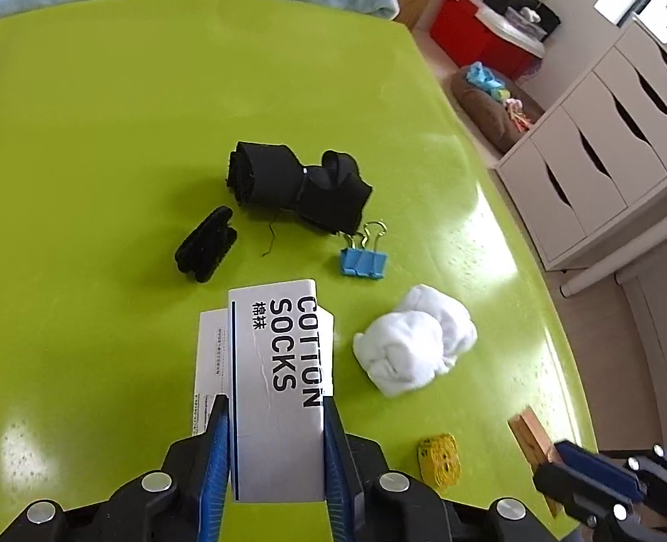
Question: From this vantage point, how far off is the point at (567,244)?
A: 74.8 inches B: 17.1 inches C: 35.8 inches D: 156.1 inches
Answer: C

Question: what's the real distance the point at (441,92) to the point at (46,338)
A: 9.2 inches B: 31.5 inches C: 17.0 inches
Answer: C

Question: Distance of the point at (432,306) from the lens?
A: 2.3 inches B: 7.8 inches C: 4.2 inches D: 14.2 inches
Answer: B

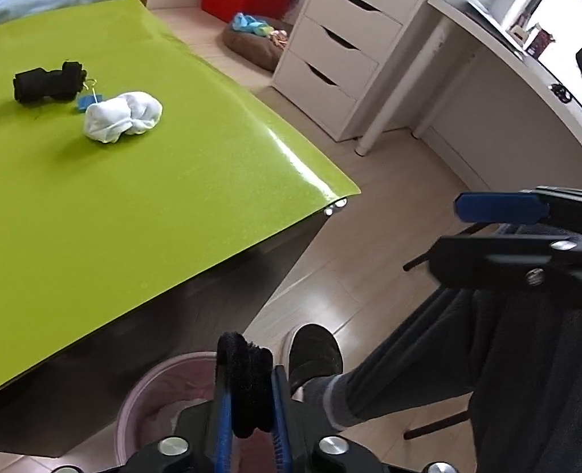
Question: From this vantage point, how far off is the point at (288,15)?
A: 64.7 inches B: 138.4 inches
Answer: A

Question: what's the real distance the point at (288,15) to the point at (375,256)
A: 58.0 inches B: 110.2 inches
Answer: A

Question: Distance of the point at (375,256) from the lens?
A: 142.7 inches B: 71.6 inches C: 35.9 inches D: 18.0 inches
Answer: C

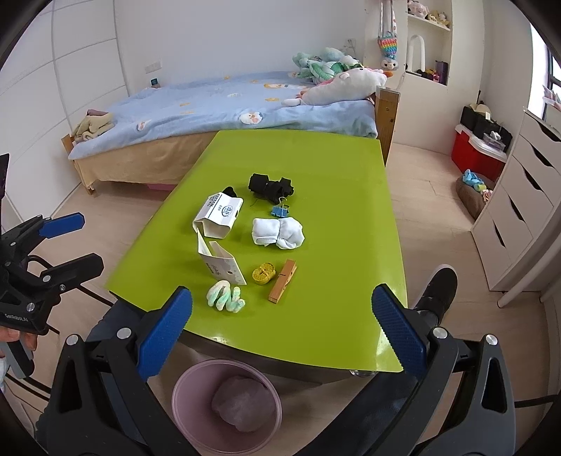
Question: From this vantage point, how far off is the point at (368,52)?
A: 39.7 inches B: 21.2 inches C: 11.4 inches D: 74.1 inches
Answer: A

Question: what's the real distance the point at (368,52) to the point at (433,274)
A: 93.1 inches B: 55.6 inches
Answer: B

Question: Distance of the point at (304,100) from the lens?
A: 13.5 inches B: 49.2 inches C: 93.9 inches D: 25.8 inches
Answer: D

